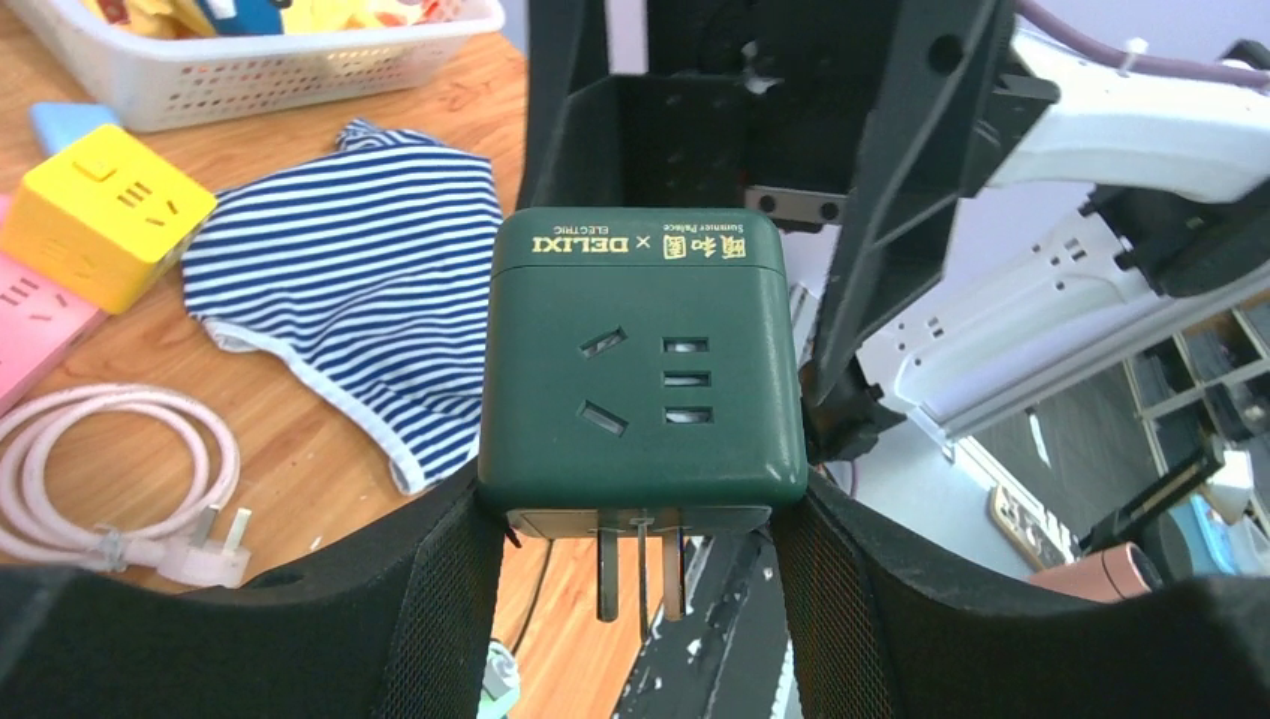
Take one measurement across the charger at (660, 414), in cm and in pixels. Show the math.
Real span ≈ 5.3 cm
Edges: (482, 414), (800, 414)
Span in the image = 800 - 482 = 318 px
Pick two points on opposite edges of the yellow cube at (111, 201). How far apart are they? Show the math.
Real span ≈ 8.1 cm
Edges: (55, 281), (149, 149)
Span in the image = sqrt((149 - 55)^2 + (281 - 149)^2) = 162 px
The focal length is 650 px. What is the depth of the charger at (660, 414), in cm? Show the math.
Distance = focal length * real span / span in the image = 650 * 5.3 / 318 = 10.8 cm
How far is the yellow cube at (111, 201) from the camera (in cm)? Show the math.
Distance = focal length * real span / span in the image = 650 * 8.1 / 162 = 32.5 cm
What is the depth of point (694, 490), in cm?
10.3
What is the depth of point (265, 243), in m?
0.422
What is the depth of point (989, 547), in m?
0.801
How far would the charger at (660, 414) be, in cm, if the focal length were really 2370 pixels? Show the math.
Distance = focal length * real span / span in the image = 2370 * 5.3 / 318 = 39.5 cm
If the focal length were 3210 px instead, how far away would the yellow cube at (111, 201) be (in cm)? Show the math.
Distance = focal length * real span / span in the image = 3210 * 8.1 / 162 = 160.5 cm
